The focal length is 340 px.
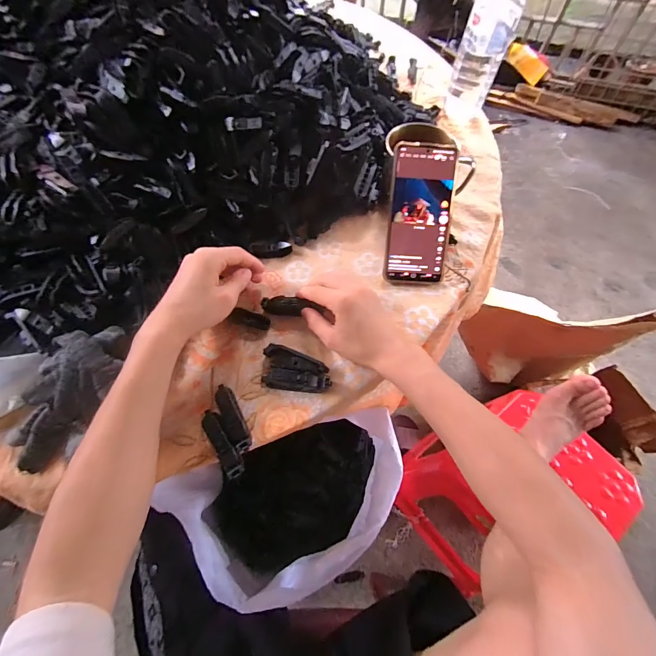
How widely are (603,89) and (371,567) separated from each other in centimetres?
243.3

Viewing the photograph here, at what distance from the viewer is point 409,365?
0.346 metres

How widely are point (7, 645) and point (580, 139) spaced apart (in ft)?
7.766

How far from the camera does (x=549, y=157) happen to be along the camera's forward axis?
1699mm

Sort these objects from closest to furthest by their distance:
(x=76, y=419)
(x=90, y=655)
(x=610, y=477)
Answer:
(x=90, y=655), (x=76, y=419), (x=610, y=477)

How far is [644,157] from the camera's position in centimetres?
159.6

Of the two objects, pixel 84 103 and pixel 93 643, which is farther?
pixel 84 103

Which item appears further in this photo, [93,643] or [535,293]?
[535,293]

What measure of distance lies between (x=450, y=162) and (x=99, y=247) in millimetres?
419

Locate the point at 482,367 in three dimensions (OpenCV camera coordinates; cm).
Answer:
(47.5, 12.2, 103.4)

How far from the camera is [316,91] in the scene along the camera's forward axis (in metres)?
0.443

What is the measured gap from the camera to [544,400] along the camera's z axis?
1.930ft

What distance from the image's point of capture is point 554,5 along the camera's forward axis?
1.656 m

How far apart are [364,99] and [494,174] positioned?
24.1 centimetres

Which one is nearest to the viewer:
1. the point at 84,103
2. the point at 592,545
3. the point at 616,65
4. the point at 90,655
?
the point at 90,655

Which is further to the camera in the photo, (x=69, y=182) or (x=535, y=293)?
(x=535, y=293)

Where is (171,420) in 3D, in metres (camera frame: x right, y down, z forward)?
(-0.163, 0.096, 0.349)

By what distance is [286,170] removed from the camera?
0.437 m

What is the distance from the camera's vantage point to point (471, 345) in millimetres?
974

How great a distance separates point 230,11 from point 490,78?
41.9 cm

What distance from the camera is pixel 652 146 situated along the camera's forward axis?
1.591 m

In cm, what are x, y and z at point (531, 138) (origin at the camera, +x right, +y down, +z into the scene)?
(102.5, -95.7, 169.3)

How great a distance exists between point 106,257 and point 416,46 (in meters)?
0.730
